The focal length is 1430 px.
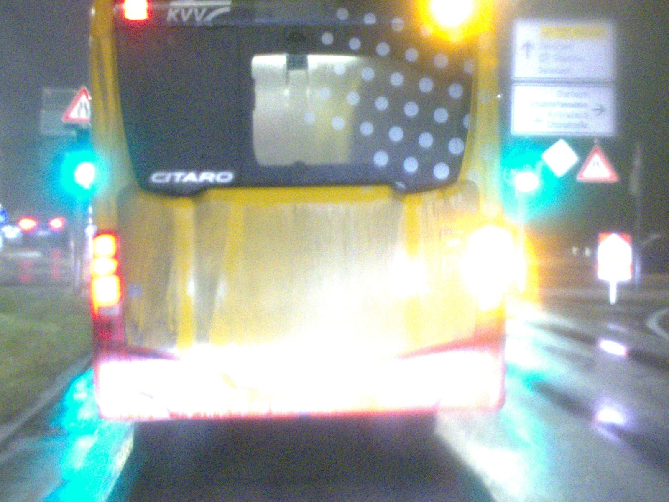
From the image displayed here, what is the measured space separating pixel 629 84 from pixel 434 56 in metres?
23.5

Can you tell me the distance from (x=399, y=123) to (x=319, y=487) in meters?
2.14

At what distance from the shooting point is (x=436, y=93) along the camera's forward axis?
814 cm

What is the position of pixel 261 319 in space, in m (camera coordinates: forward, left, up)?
(8.10, 0.41, -0.38)

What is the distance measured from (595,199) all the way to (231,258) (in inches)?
691

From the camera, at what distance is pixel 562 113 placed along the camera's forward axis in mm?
30839

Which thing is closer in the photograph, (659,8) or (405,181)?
(405,181)

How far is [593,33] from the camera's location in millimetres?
30846

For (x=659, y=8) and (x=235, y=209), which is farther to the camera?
(x=659, y=8)

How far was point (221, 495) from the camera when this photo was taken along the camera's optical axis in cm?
817

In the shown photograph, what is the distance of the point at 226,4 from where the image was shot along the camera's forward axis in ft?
26.4

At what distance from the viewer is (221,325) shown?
8076mm

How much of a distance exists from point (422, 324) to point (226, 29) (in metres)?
1.99

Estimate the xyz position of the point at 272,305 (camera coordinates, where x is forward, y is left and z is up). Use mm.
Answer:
(8092, 350, -305)

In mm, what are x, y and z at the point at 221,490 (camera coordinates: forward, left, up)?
(8253, 652, -1367)

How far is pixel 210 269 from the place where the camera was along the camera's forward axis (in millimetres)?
8067

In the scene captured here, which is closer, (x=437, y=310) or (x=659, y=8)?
(x=437, y=310)

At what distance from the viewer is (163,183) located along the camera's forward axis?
808cm

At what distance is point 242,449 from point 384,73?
2.26m

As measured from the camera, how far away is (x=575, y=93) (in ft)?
101

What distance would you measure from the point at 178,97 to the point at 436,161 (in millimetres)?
1501
